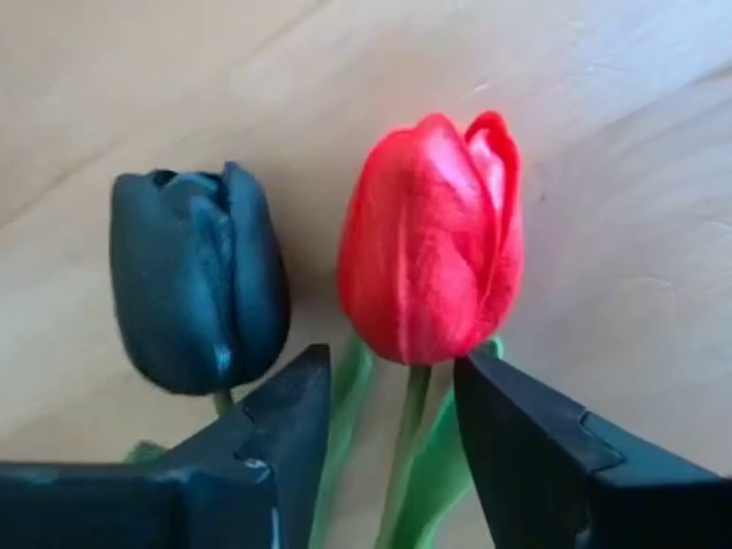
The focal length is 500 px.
Query: If the image were wrongly displayed as its mirror image, which way would one look from the near-black tulip near <197, 266> to find the red tulip near <430, 256>, left or right?
A. left
B. right
Result: A. left
Query: Suppose the planner mirrors the frame horizontally. Which side, right or left, holds the near-black tulip near <197, 266>?
A. right
B. left
Result: A. right
